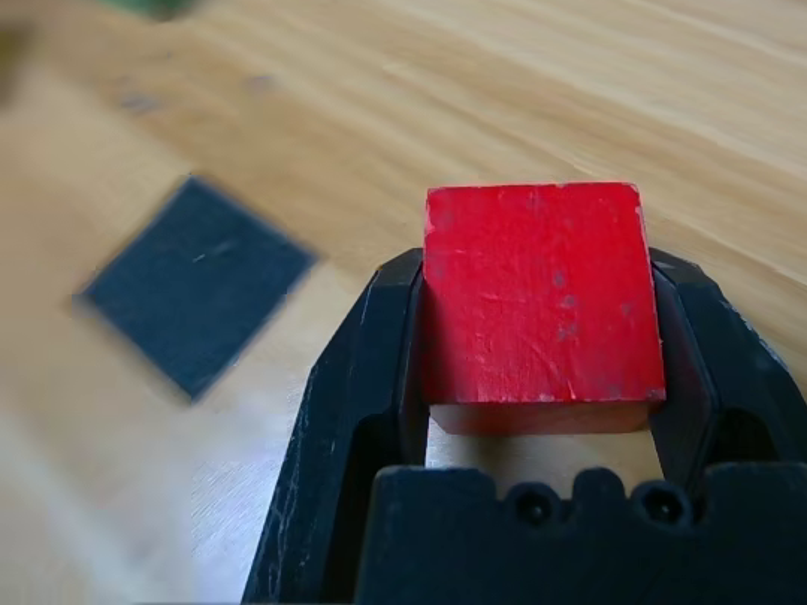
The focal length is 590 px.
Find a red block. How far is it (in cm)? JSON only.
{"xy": [543, 344], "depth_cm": 10.0}
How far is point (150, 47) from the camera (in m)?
0.199
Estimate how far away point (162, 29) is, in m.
0.202
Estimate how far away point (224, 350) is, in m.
0.145
